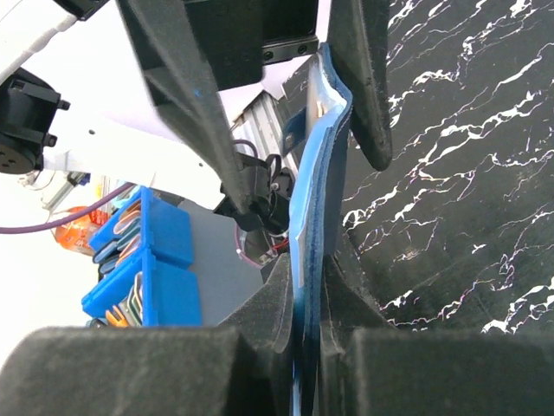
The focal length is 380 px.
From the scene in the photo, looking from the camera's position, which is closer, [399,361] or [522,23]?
[399,361]

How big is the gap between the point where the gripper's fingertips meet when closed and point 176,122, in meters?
0.090

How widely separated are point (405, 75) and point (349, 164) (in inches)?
6.16

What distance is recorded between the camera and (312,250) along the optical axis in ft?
0.302

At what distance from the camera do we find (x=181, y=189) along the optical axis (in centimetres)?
47.4

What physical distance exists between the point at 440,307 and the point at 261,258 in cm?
29.6

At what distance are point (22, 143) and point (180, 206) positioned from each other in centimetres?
46.1

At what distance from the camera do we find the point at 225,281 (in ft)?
2.150

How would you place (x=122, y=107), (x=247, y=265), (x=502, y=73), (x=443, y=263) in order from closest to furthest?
1. (x=443, y=263)
2. (x=502, y=73)
3. (x=247, y=265)
4. (x=122, y=107)

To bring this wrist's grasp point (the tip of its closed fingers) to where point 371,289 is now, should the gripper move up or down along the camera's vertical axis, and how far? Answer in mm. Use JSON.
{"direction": "down", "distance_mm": 81}

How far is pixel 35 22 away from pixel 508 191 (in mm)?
445

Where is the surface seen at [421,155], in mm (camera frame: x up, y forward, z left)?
(69, 476, -189)

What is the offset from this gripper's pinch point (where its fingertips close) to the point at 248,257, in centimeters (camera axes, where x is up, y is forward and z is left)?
(-6.4, 48.1, 5.3)

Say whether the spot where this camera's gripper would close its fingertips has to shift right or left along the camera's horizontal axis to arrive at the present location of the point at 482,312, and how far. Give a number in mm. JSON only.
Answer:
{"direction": "right", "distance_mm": 200}

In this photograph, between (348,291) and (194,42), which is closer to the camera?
(348,291)

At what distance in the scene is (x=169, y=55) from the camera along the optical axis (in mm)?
142

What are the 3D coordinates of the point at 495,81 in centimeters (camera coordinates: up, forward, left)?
(15.6, 44.0, -27.1)

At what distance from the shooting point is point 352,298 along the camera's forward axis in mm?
93

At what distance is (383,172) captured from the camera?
507 mm

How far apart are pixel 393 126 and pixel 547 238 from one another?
25.6cm

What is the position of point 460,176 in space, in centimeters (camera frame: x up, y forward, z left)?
(3.8, 42.7, -21.9)

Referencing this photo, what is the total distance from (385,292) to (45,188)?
1.284m

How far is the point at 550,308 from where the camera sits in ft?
1.045

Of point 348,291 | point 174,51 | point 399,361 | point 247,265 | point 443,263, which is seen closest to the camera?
point 399,361

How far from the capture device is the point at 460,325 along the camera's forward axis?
36.7cm

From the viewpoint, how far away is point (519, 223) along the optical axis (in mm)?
364

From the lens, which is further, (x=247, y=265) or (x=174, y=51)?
(x=247, y=265)
